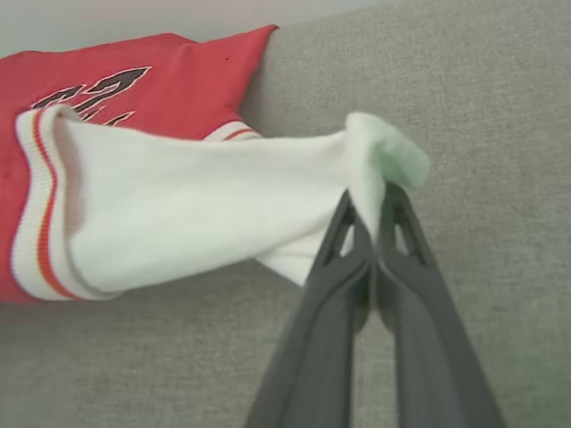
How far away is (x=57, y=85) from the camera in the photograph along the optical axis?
1.272 ft

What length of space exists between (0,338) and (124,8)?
14.82 inches

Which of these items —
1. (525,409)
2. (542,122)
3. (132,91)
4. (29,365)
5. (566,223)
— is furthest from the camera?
(132,91)

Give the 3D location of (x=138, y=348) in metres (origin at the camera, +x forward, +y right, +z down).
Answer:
(0.195, -0.056, 0.052)

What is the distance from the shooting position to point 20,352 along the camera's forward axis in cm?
21.8

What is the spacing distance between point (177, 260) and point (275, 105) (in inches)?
5.05

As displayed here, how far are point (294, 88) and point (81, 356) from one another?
163 millimetres

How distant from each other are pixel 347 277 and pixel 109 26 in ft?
1.71

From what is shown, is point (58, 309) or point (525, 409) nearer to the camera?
point (525, 409)

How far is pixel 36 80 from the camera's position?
0.41m

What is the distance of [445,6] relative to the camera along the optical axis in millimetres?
256

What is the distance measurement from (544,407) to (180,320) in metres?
0.14

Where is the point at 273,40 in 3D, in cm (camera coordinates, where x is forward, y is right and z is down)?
(30.2, -0.8, -11.8)

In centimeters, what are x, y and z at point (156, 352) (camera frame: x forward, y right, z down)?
(19.1, -4.9, 5.3)

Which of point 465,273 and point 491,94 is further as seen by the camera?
point 491,94

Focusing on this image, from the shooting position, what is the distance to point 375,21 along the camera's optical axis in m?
0.27

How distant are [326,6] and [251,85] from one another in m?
0.23

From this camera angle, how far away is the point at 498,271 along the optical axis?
154mm

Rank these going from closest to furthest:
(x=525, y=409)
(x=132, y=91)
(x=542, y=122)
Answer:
1. (x=525, y=409)
2. (x=542, y=122)
3. (x=132, y=91)

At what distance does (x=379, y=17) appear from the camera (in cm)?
27.2

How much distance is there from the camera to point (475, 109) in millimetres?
196

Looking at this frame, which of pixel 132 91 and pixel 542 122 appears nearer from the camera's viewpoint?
pixel 542 122

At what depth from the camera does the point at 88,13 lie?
0.50m
